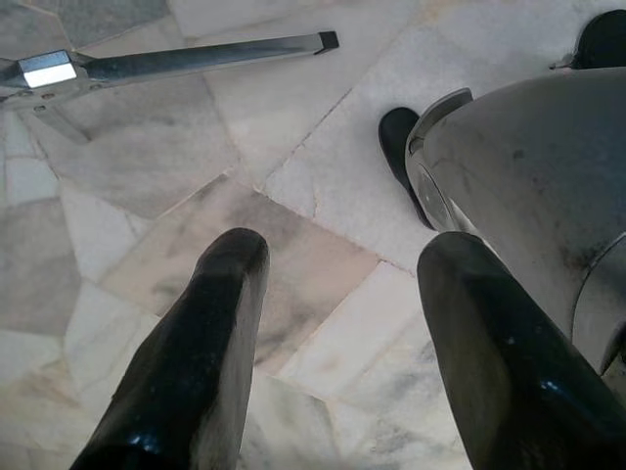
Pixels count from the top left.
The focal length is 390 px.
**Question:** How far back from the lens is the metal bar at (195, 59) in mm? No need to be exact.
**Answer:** 364 mm.

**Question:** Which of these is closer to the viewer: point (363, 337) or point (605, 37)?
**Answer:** Point (605, 37).

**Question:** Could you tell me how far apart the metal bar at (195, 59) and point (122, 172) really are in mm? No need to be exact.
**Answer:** 316 mm.

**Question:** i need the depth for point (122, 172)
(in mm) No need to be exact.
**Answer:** 610 mm.

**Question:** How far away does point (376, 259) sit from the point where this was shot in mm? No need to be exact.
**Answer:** 623 mm.

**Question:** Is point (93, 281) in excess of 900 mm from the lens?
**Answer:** No.

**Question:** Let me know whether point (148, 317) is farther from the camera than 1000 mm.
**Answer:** No.

